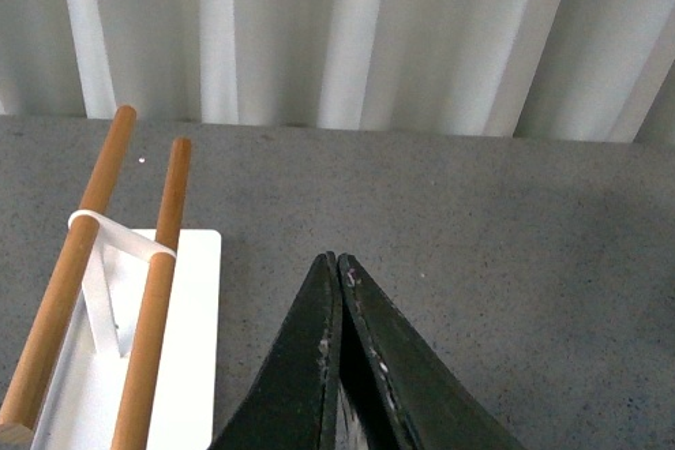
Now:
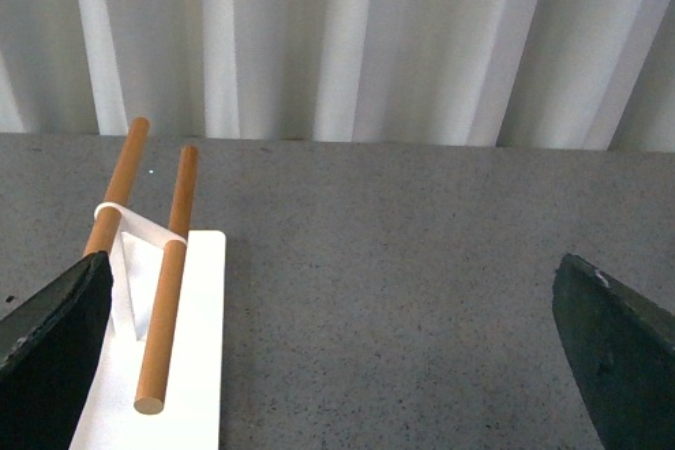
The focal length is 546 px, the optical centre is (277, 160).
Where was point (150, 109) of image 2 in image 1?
[142, 92]
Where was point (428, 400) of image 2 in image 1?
hidden
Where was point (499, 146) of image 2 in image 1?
[517, 137]
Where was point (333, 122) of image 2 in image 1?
[339, 108]
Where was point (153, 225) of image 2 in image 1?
[137, 235]
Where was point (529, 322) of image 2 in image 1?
[556, 339]
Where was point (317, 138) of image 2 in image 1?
[321, 125]
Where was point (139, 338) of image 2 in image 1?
[123, 356]
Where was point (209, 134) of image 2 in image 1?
[205, 119]
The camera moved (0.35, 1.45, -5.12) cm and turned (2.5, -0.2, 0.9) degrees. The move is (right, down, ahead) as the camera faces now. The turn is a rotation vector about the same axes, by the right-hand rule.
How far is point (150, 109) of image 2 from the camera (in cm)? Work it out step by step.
Same point in image 1: (142, 92)
Lens distortion: small
Corrected for the turn = (142, 92) rotated by (-2.5, 0.2, -0.9) degrees = (144, 118)
Shift in y = 118 - 109 = 9 px, too small to triangulate
Depth ≈ 69.2 cm
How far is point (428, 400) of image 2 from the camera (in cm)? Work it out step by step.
Same point in image 1: hidden, so can't triangulate
Depth ≈ 39.2 cm
